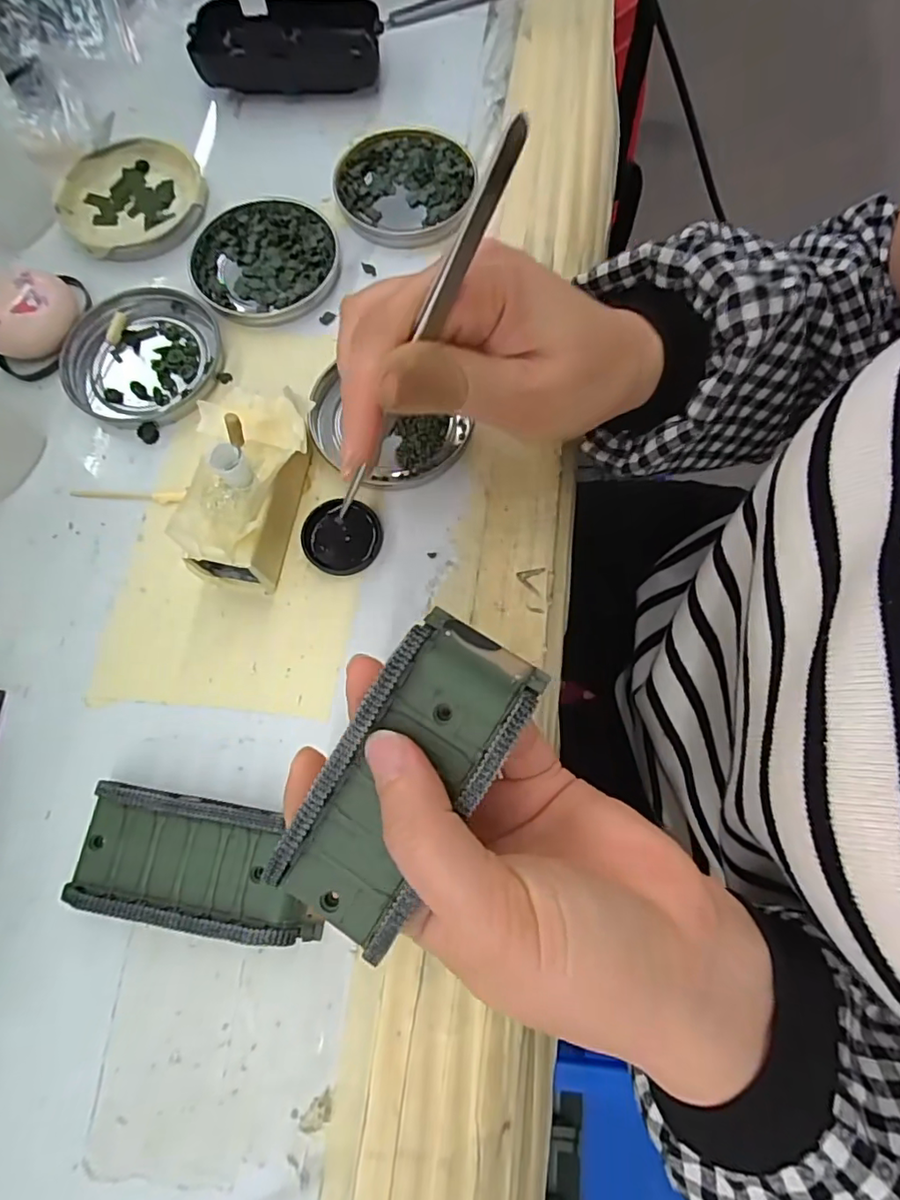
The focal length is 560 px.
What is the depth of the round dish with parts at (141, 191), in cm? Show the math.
Opposite edges: (56, 199), (207, 199)
Real span ≈ 8.6 cm
Span in pixels = 207 - 56 = 151 px
Distance from the camera = focal length × real span / span in pixels = 560 × 8.6 / 151 = 31.9 cm
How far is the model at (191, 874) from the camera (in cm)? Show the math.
Opposite edges: (66, 882), (322, 932)
Real span ≈ 10.0 cm
Span in pixels = √((322 - 66)² + (932 - 882)²) = 261 px
Distance from the camera = focal length × real span / span in pixels = 560 × 10.0 / 261 = 21.5 cm
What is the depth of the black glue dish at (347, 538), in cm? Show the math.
Opposite edges: (300, 536), (383, 536)
Real span ≈ 3.8 cm
Span in pixels = 383 - 300 = 83 px
Distance from the camera = focal length × real span / span in pixels = 560 × 3.8 / 83 = 25.6 cm
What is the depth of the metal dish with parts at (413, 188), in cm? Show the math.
Opposite edges: (332, 185), (475, 185)
Real span ≈ 8.1 cm
Span in pixels = 475 - 332 = 143 px
Distance from the camera = focal length × real span / span in pixels = 560 × 8.1 / 143 = 31.7 cm
